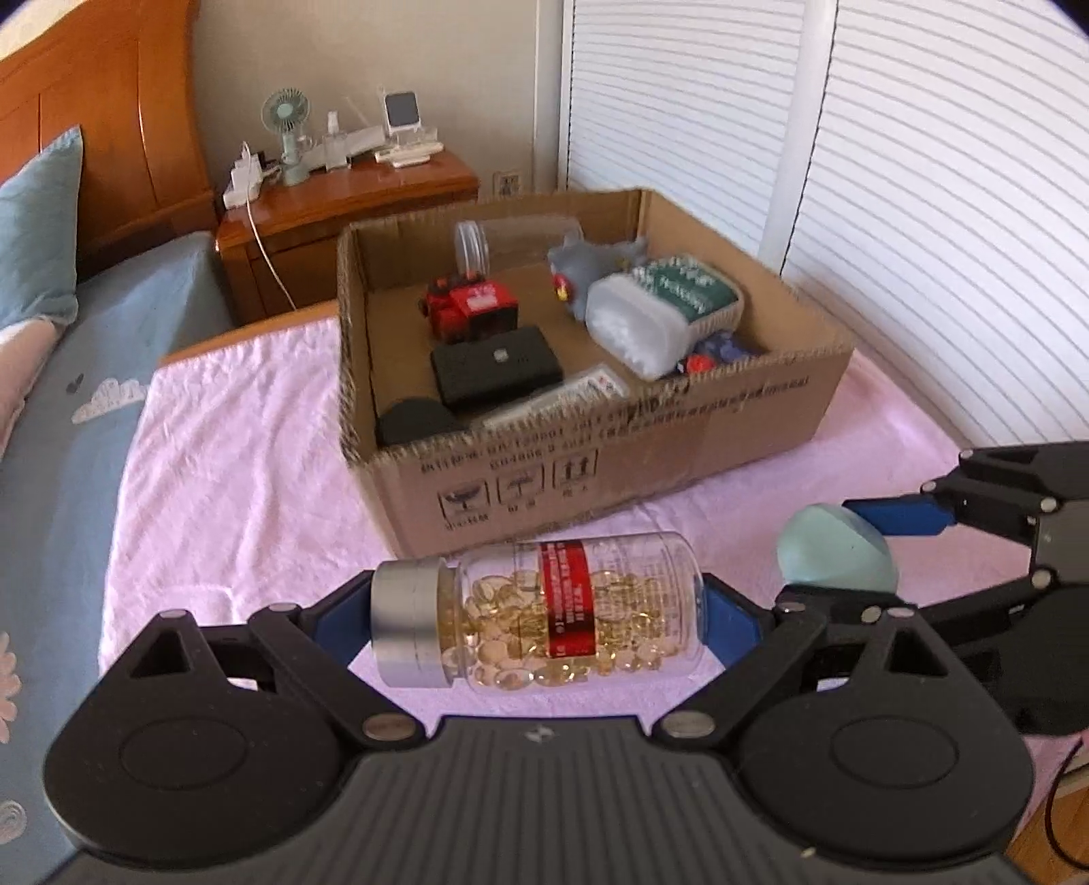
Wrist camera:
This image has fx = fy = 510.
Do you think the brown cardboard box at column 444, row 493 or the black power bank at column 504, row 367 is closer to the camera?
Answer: The brown cardboard box
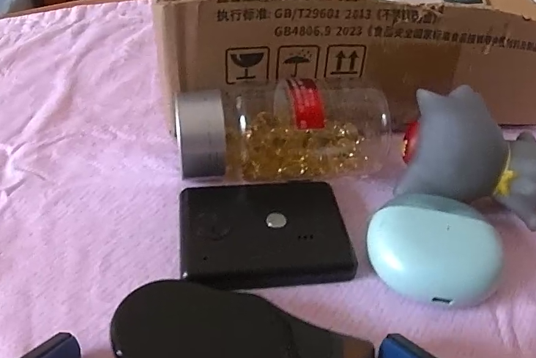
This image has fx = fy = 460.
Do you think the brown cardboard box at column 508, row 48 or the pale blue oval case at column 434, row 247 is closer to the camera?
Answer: The pale blue oval case
